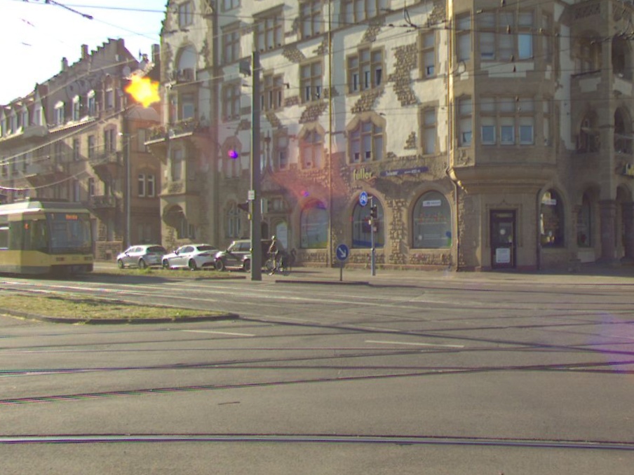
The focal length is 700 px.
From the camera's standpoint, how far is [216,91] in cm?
4594

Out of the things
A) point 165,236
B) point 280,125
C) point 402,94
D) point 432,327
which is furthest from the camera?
point 165,236

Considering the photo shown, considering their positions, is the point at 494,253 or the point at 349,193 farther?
the point at 349,193

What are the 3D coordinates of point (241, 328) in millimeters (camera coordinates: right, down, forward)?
(-1175, 1416, 11284)

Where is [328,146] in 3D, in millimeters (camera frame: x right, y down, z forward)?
(688, -4794, 37960)

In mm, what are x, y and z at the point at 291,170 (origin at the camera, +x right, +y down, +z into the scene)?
(-1390, -3745, 40318)

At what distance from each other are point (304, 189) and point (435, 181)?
30.8 ft

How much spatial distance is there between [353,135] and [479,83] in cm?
885

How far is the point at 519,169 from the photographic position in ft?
96.8

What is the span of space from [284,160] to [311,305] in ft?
88.5

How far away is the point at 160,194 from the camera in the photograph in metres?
48.7

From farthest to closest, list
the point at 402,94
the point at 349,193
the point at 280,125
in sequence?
the point at 280,125
the point at 349,193
the point at 402,94

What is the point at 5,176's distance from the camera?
74.3m

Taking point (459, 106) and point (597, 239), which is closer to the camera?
point (459, 106)

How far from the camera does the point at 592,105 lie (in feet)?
113

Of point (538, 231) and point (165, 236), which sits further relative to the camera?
point (165, 236)

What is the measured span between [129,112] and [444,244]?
32358 mm

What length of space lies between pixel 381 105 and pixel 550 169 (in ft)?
30.7

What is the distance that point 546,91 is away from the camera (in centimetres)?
2980

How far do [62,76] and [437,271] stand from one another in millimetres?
49436

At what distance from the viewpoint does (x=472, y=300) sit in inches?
623

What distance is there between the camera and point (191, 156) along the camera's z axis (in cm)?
4686

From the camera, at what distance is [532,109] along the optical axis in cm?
2946
